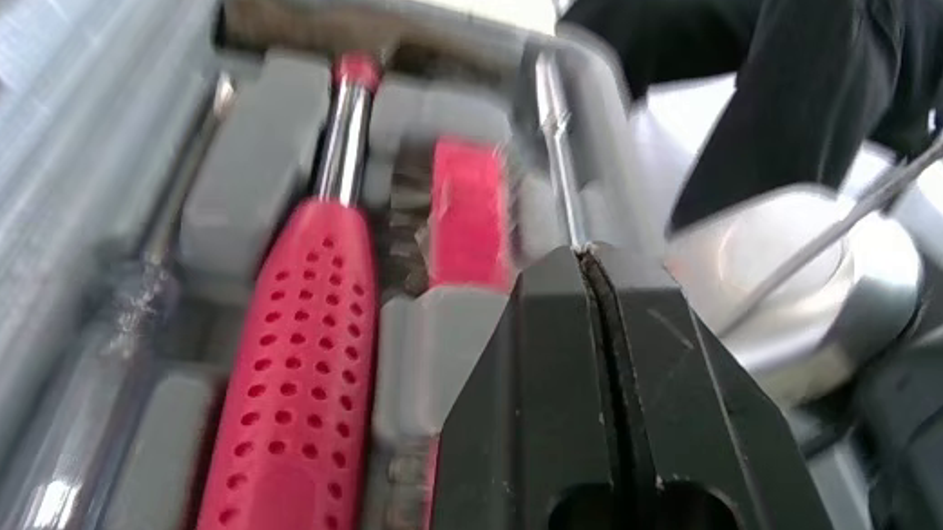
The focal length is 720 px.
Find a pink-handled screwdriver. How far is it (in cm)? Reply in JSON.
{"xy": [281, 500], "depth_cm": 10.2}
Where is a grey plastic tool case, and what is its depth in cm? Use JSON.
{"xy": [100, 58], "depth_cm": 15.5}
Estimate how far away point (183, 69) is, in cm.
16.4
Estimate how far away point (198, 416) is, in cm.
11.2
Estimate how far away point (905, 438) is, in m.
0.27
